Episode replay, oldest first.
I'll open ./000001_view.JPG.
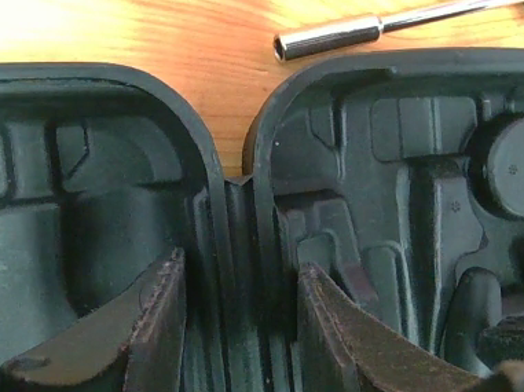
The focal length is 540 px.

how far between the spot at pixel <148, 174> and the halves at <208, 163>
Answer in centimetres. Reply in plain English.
Roughly 2.4 centimetres.

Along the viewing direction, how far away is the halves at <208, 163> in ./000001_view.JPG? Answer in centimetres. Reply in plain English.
13.5 centimetres, roughly.

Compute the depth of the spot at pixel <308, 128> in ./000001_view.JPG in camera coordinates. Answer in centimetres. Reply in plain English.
Estimated at 17.1 centimetres.

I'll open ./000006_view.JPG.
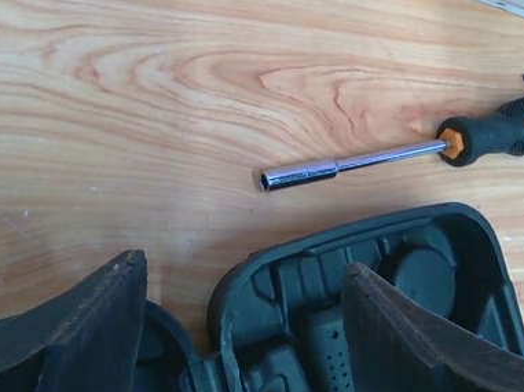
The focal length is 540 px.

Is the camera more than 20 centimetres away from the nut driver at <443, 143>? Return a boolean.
true

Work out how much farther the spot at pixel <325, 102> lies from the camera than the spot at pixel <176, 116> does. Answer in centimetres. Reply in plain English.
Something like 3.3 centimetres.

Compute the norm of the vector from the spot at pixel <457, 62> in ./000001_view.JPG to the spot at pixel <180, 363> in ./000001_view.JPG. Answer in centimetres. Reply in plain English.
Roughly 11.7 centimetres.

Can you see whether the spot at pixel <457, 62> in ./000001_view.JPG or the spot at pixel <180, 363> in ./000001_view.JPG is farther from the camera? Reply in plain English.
My answer is the spot at pixel <457, 62> in ./000001_view.JPG.

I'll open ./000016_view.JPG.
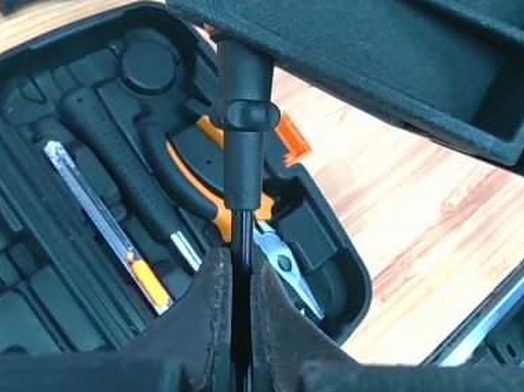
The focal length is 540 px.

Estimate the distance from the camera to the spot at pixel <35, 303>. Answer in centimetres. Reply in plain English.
The spot at pixel <35, 303> sits about 27.6 centimetres away.

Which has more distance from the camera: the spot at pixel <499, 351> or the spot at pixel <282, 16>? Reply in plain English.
That's the spot at pixel <499, 351>.

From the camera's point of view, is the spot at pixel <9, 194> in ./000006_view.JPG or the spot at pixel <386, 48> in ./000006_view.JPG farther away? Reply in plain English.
My answer is the spot at pixel <386, 48> in ./000006_view.JPG.

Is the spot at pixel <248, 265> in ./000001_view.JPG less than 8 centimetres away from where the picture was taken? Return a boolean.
false

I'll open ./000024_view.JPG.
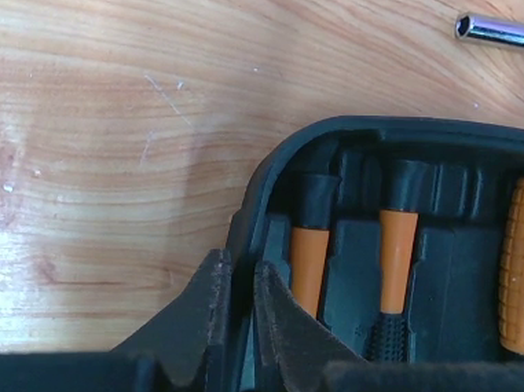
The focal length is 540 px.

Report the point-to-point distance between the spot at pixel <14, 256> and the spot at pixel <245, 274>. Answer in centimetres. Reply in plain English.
Just about 7.2 centimetres.

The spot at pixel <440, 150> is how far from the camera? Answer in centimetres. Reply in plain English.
Depth: 16.5 centimetres.

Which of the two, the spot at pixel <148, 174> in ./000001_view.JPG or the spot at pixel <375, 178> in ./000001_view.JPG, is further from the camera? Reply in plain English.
The spot at pixel <375, 178> in ./000001_view.JPG, it's more distant.

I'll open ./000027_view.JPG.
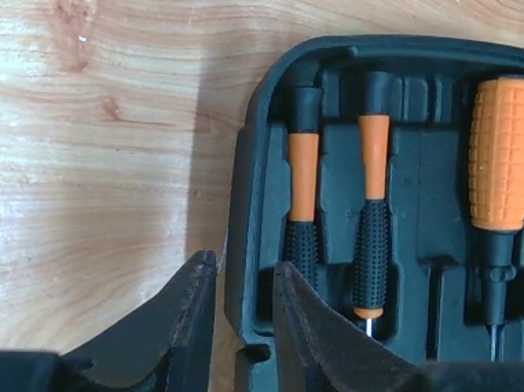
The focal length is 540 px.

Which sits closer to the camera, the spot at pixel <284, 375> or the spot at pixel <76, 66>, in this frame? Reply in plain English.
the spot at pixel <284, 375>

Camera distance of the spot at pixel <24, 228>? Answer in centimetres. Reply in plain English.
The camera is 18.4 centimetres from the spot at pixel <24, 228>.

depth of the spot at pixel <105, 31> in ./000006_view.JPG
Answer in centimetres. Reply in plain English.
Approximately 20.8 centimetres.

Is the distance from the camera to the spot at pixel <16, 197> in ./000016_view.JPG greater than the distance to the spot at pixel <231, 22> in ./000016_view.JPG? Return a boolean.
true

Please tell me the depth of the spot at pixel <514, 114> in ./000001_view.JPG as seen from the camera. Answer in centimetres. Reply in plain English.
18.8 centimetres from the camera.

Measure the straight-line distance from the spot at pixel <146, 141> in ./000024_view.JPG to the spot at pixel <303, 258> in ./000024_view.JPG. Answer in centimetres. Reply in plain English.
That's roughly 5.9 centimetres.

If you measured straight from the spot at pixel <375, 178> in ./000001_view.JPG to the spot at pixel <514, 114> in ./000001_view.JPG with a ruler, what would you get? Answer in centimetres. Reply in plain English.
Around 5.5 centimetres.

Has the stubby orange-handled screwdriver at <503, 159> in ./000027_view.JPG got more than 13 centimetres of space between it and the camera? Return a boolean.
true

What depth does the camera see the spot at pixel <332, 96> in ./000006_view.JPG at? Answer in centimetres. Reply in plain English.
I'd say 25.3 centimetres.

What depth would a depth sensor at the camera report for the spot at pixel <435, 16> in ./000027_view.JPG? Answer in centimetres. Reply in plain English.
It's about 24.1 centimetres away.

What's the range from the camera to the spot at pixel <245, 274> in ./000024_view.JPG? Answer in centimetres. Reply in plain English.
Looks like 12.8 centimetres.

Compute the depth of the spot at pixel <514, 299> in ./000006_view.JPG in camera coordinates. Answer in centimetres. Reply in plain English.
Roughly 24.8 centimetres from the viewpoint.

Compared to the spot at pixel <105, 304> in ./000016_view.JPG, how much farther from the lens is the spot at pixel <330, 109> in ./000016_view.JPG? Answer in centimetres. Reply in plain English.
Roughly 14.0 centimetres farther from the camera.

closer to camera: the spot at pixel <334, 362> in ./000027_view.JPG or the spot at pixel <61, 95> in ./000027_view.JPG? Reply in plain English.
Should be the spot at pixel <334, 362> in ./000027_view.JPG.

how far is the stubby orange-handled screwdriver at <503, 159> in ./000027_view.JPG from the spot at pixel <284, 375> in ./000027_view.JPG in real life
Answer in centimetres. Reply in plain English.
Straight line: 15.7 centimetres.

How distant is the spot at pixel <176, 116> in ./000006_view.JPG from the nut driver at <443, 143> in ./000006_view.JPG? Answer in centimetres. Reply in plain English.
The distance is about 13.3 centimetres.

